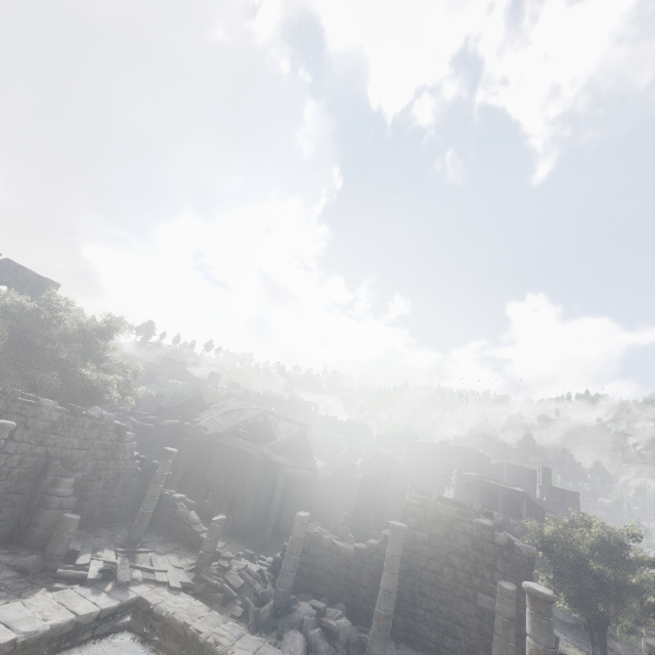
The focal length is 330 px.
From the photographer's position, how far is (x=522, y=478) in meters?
54.2

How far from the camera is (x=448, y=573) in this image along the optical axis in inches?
495

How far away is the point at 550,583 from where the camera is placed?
19.9 metres

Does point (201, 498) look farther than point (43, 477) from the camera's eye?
Yes

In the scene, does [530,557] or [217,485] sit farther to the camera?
[217,485]

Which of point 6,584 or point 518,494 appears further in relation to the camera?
point 518,494

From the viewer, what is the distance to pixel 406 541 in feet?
43.8

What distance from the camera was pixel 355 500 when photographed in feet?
88.2

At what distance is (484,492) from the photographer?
37188mm

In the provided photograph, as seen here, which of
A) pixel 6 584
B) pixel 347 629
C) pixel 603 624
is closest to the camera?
pixel 6 584

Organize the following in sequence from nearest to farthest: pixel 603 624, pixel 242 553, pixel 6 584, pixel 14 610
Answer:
pixel 14 610
pixel 6 584
pixel 242 553
pixel 603 624

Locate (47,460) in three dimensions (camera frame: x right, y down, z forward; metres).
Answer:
(-10.59, 5.01, 12.39)

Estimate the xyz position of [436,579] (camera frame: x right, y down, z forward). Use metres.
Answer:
(4.19, 9.70, 12.59)

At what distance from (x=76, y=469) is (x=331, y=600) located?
11655mm

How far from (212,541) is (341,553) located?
5.24 m

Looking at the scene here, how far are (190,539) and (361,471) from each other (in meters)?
18.7

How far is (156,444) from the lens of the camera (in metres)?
28.7

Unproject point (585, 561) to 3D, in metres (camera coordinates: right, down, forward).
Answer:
(14.97, 13.54, 18.97)

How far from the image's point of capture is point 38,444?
39.6ft

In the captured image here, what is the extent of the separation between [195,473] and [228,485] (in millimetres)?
3413

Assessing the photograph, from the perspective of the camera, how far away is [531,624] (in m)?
7.10

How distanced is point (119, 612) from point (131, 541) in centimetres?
494

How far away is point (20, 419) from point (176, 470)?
17440 millimetres
